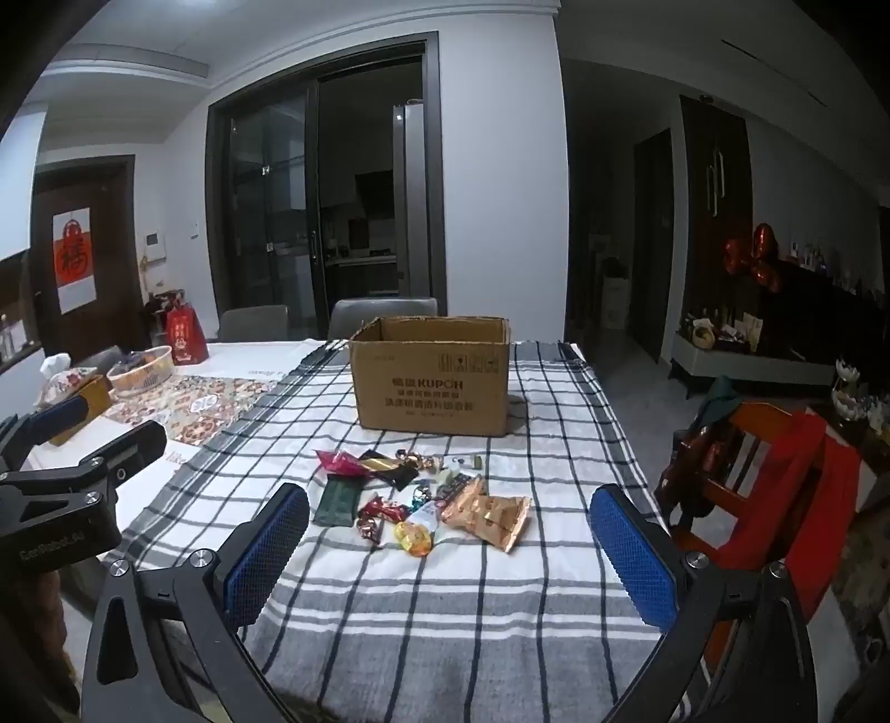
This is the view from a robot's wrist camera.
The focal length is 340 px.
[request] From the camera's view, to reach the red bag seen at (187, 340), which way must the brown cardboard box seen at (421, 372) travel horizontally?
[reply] left
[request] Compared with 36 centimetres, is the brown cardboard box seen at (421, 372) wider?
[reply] nope
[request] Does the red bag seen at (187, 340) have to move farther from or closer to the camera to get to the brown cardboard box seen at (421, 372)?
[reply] closer
